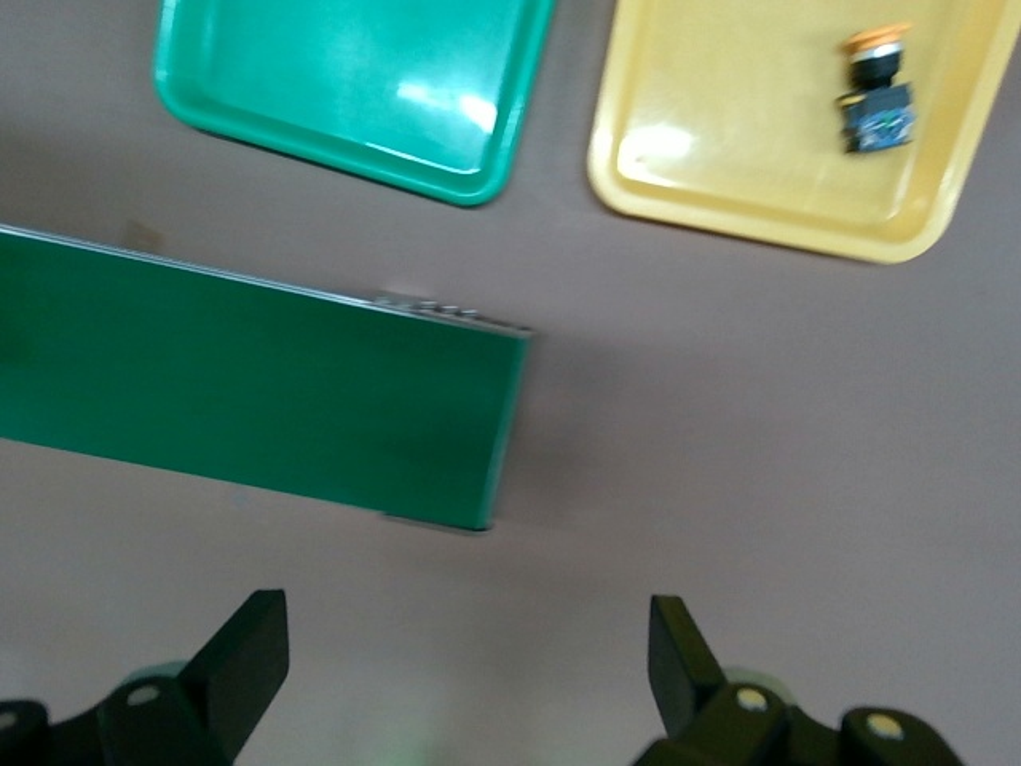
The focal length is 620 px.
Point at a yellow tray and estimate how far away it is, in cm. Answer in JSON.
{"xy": [718, 131], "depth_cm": 45.1}
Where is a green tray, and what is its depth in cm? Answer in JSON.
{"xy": [402, 94], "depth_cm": 44.6}
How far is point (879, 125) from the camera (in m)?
0.42
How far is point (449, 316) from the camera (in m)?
0.42
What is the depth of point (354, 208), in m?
0.47
